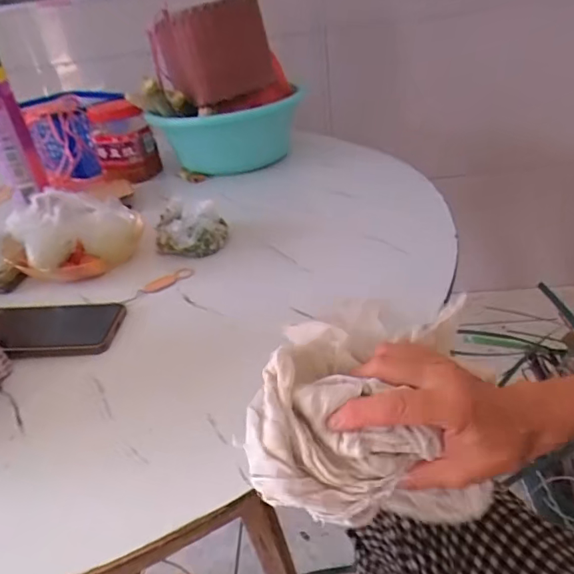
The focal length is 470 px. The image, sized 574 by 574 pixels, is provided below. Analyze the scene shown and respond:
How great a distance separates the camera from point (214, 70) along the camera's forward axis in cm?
82.8

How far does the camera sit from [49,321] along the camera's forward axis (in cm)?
60.9

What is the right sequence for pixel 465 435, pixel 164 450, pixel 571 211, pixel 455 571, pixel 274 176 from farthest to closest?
pixel 571 211
pixel 274 176
pixel 455 571
pixel 164 450
pixel 465 435

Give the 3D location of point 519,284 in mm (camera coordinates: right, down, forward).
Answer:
(716, -9, 1459)

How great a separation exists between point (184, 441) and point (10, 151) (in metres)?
0.664

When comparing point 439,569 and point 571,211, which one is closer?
point 439,569

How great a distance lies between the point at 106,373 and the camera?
447 mm

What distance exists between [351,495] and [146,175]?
77.8 centimetres

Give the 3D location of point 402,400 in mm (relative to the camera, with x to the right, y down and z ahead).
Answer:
(76, 74, 310)

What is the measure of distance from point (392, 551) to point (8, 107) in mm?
854

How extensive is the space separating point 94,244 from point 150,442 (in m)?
0.327

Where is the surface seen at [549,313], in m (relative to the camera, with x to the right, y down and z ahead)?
(0.761, 0.078, 1.378)

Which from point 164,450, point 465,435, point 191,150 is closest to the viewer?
point 465,435

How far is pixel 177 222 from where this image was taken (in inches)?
23.32

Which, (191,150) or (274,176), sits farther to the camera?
(191,150)

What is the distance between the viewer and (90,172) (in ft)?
3.140

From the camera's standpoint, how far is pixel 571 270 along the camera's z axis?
145.6 cm

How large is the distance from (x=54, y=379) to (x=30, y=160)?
53.3cm

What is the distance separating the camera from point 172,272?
0.587 m

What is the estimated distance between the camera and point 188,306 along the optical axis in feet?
1.740

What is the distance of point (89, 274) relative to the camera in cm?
59.0

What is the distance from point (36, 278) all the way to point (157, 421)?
30.5cm

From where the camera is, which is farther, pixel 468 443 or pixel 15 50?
pixel 15 50
